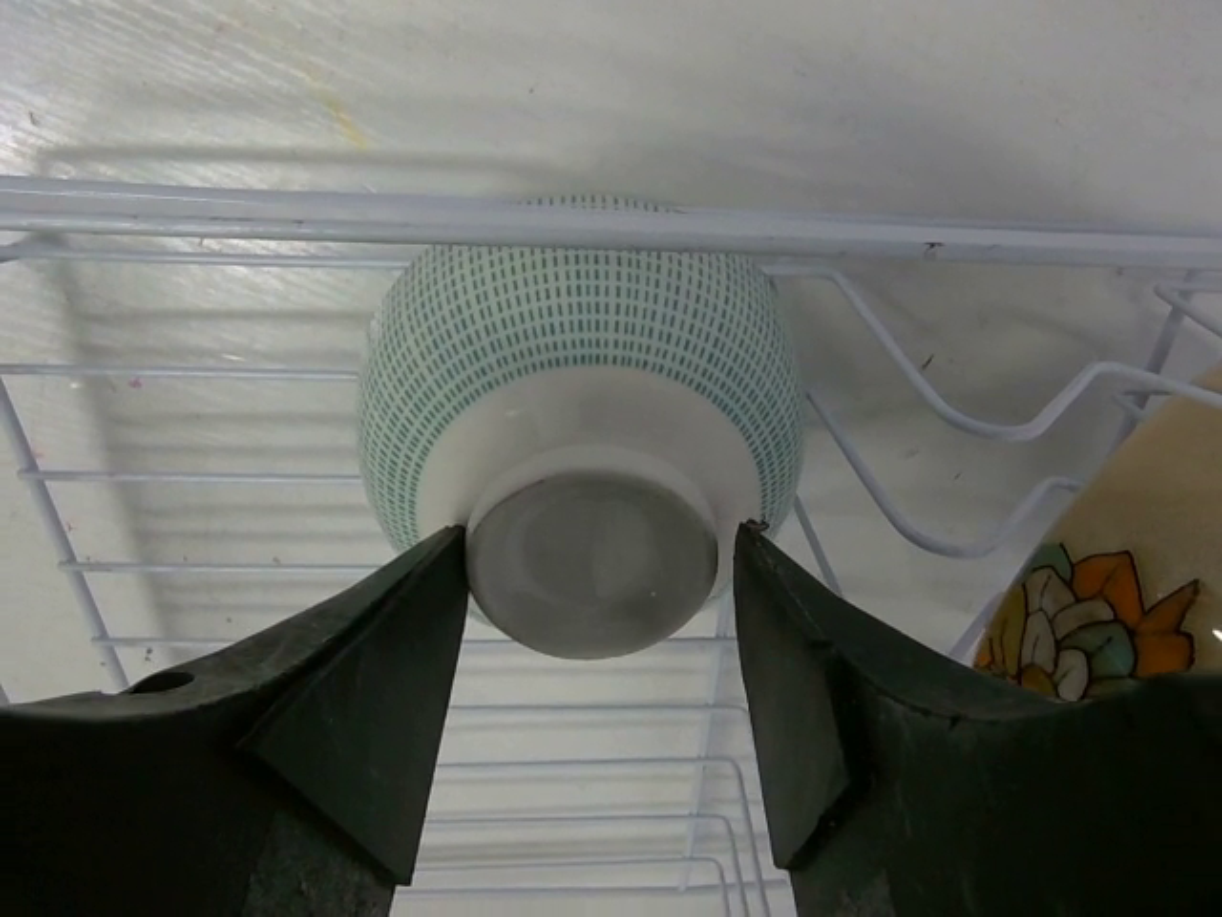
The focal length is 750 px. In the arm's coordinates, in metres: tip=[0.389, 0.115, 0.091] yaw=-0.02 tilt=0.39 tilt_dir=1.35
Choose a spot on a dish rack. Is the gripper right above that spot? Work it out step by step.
Dish rack: at (697, 839)
Going straight down, the gripper lands at: (599, 547)
Error right in the image ≈ 0.042 m
Error up in the image ≈ -0.218 m
Image right, in the arm's axes = (cos(yaw), sin(yaw)) = (cos(-0.02), sin(-0.02)) = (1.000, -0.020)
Image up, in the arm's axes = (-sin(yaw), cos(yaw)) = (0.020, 1.000)
Move = error right × image right + error up × image up = 0.042 × (1.000, -0.020) + (-0.218) × (0.020, 1.000) = (0.038, -0.219) m
Target = tip + move = (0.389, 0.115) + (0.038, -0.219) = (0.427, -0.104) m
Length of the move = √(0.038² + (-0.219)²) = 0.222 m
Lined up (within 0.02 m)? 0.222 ≥ 0.02, so no
